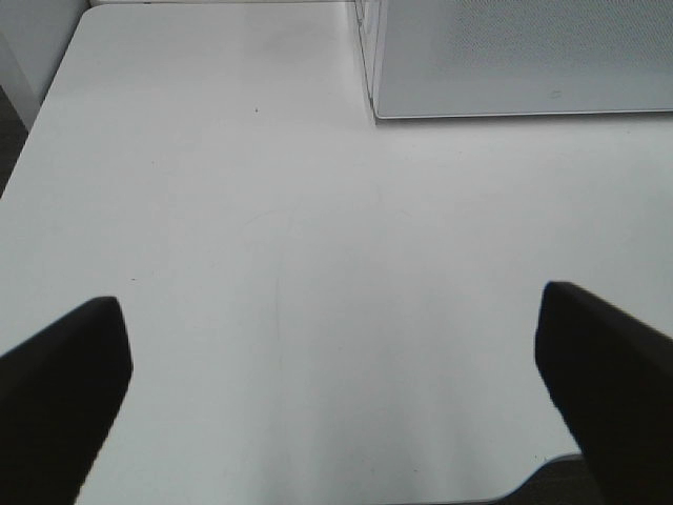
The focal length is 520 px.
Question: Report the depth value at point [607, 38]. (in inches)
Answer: 18.1 inches, roughly.

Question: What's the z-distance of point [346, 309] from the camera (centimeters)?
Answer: That's 40.0 centimeters.

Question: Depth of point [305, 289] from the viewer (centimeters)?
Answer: Around 41.1 centimeters.

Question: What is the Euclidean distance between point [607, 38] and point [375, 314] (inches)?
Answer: 12.5 inches

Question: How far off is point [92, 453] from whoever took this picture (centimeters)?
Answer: It's roughly 10.4 centimeters from the lens.

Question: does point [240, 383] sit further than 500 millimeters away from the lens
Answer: No

